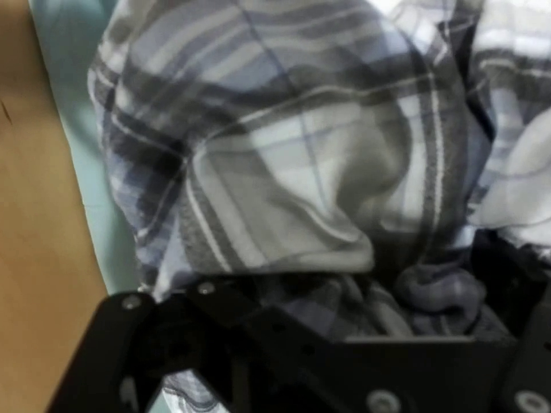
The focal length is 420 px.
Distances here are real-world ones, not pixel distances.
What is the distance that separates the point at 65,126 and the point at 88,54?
0.175ft

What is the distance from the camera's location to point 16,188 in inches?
10.39

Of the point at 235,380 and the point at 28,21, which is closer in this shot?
the point at 235,380

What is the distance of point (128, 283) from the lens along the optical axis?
0.32m

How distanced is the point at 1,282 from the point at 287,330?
22.7 centimetres

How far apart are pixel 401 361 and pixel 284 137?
0.236ft

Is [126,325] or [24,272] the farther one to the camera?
[24,272]

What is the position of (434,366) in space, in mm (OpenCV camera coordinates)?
(33, 34, 88)

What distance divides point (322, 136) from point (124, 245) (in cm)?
22.7

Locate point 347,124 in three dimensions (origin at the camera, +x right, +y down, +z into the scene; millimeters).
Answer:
(22, -26, 131)

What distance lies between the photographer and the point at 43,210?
28.2 centimetres

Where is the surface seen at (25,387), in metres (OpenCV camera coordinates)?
(-0.151, 0.109, 0.256)

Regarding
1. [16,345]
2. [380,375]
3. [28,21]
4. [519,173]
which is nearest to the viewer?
[380,375]

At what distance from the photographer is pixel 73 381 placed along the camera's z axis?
0.273 ft

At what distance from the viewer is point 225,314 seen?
0.10 metres

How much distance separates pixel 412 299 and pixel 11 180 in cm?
24.6

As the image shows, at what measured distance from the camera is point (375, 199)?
13.8 centimetres

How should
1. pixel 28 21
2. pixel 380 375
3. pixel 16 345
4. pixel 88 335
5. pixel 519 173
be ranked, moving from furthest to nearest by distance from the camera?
pixel 28 21 > pixel 16 345 > pixel 519 173 > pixel 88 335 > pixel 380 375

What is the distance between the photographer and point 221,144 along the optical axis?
0.438 feet

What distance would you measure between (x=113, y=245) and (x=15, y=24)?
159 mm

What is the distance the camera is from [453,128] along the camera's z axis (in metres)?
0.13

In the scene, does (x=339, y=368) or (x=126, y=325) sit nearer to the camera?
(x=339, y=368)

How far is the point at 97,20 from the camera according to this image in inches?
11.31
